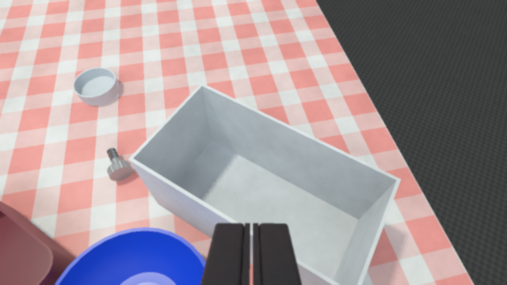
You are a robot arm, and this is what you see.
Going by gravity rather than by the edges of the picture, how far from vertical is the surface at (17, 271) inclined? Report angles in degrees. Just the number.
90
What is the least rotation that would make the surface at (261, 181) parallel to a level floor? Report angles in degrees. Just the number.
0
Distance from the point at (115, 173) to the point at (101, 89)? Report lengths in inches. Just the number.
5.5
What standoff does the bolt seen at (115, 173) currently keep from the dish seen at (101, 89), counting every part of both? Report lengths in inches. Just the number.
3.2
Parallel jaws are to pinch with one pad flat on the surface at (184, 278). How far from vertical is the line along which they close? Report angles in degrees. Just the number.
41
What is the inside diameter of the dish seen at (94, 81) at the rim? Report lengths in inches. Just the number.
1.9
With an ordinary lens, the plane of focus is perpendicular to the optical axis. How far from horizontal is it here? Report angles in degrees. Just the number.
33
